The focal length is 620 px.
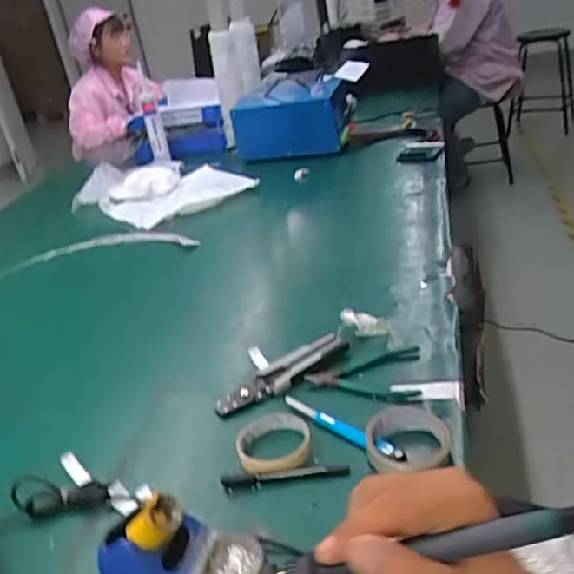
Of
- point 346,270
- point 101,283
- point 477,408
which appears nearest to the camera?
point 346,270

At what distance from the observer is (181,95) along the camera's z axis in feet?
6.424

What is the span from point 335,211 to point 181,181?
443mm

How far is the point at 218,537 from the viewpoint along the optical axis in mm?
586

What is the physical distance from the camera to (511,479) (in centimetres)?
169.1

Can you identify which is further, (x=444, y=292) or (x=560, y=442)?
(x=560, y=442)

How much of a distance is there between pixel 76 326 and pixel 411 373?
0.804 meters

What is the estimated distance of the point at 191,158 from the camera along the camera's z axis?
5.967ft

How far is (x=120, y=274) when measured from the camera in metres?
1.323

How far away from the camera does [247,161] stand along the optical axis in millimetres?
1657

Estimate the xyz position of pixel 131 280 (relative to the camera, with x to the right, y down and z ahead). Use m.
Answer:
(-0.335, -0.015, 1.334)

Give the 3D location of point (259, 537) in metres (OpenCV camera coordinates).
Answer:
(-0.026, 0.238, 0.590)

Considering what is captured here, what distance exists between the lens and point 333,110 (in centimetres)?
165.6

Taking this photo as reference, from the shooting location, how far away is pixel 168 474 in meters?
0.733

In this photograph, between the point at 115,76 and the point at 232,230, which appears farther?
the point at 115,76

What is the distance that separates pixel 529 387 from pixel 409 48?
1.625m

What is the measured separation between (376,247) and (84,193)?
0.789 metres

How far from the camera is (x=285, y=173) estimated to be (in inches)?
60.74

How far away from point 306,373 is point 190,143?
1.139m

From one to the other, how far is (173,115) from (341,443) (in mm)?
1328

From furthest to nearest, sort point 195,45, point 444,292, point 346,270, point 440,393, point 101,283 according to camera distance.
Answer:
1. point 195,45
2. point 101,283
3. point 346,270
4. point 444,292
5. point 440,393

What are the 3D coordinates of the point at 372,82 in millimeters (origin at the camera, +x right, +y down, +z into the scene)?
(314, -749, 2248)

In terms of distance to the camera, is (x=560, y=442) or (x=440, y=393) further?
(x=560, y=442)
